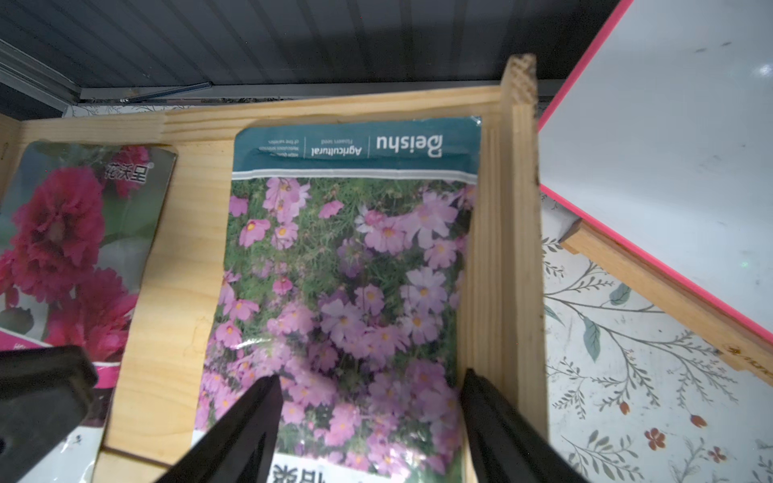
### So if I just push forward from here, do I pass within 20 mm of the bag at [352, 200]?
No

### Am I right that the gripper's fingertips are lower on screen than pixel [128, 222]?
Yes.

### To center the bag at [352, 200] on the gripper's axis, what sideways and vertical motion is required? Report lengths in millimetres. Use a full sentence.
The sideways and vertical offset from the gripper's axis to the bag at [352, 200] is 10 mm to the left and 50 mm up.

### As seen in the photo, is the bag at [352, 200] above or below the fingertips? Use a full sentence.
The bag at [352, 200] appears above the fingertips in the photo.

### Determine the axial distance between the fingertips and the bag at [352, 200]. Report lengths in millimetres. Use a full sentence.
Along the tool axis, the bag at [352, 200] sits beyond the tool tip by 46 mm.

